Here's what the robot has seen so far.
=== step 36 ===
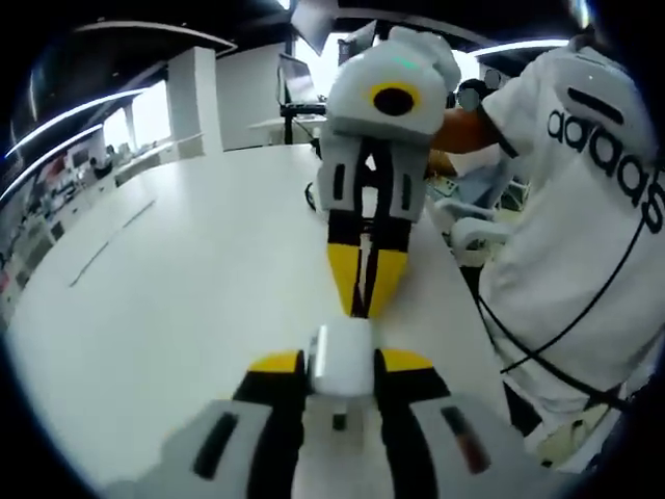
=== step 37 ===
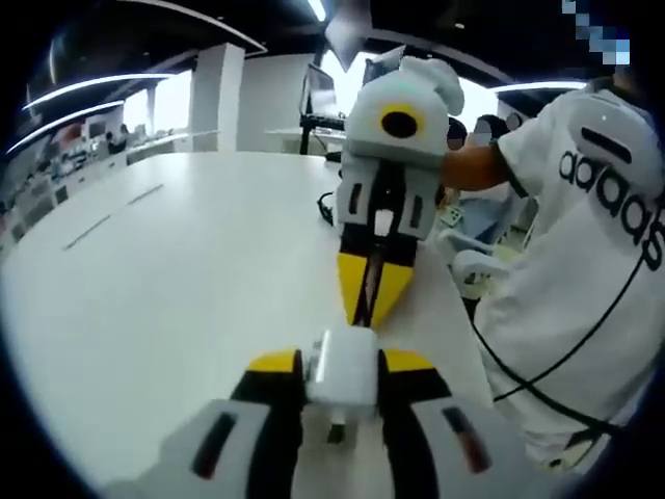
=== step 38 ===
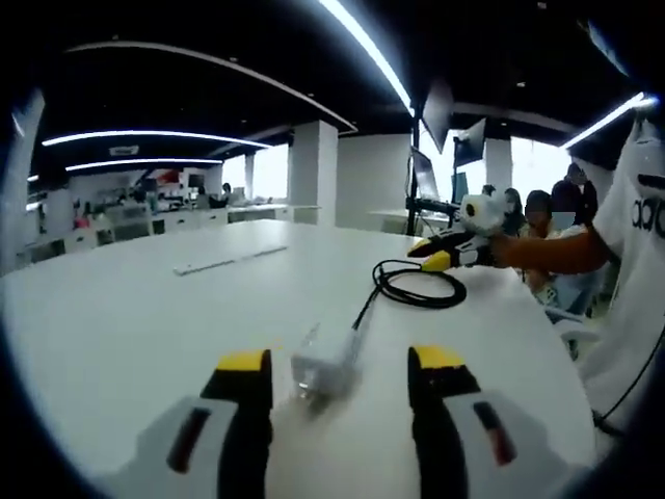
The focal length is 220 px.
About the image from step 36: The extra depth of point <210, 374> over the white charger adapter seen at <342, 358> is 20 mm.
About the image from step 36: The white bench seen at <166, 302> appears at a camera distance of 162 mm.
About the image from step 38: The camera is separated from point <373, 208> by 5188 mm.
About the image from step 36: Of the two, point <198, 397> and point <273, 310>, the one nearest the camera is point <198, 397>.
